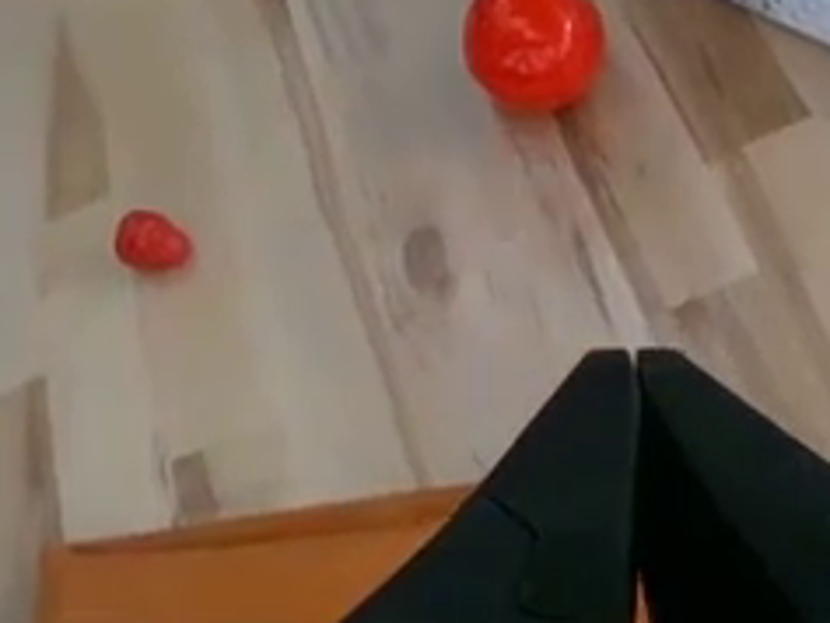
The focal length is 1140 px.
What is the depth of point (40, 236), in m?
0.476
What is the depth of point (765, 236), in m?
0.405
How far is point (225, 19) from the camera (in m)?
0.517
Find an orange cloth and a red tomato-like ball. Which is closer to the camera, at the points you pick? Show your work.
Orange cloth: at (260, 579), depth ≈ 37.0 cm
Red tomato-like ball: at (534, 40), depth ≈ 42.4 cm
Comparison: 37.0 < 42.4
Closer: orange cloth
